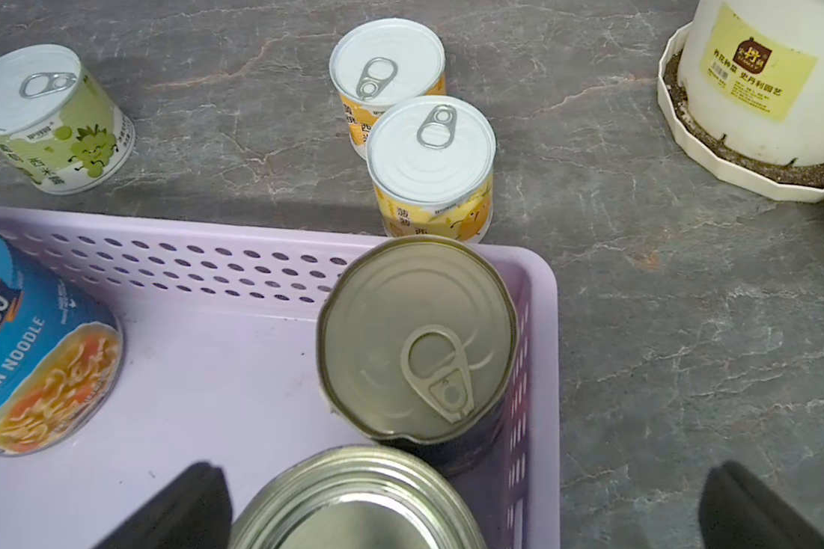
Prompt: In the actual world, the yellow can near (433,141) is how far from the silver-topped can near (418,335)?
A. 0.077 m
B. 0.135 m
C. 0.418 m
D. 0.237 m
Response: B

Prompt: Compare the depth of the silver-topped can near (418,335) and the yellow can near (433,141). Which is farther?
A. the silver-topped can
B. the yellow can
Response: B

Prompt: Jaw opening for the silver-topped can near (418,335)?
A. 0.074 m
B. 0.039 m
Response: A

